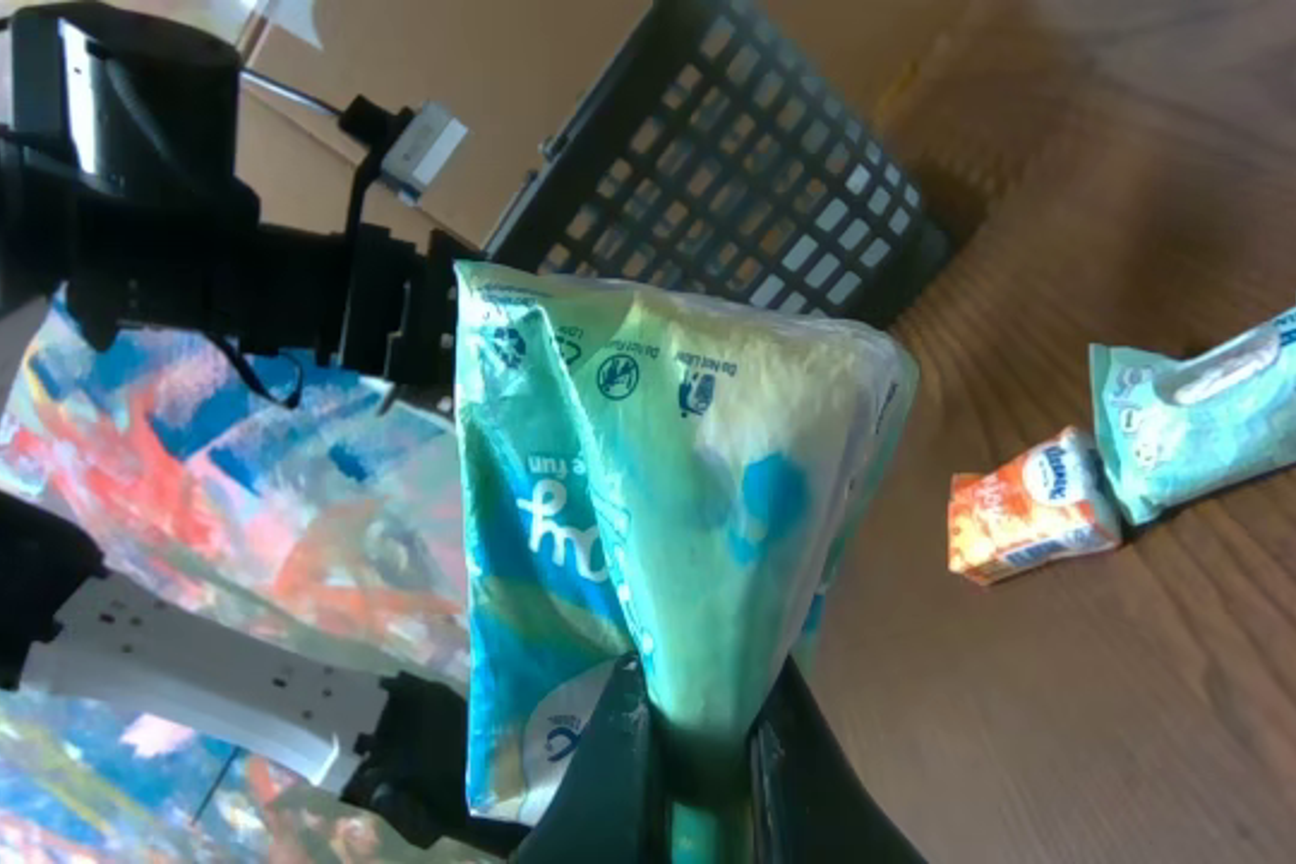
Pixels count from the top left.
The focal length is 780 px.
If the orange packet at column 1030, row 512 were shoved to the right across the picture, would it head toward the edge or the middle?
Answer: the edge
After mirroring the image top-to-bottom, is the orange packet at column 1030, row 512 on the left or right side?
Answer: right
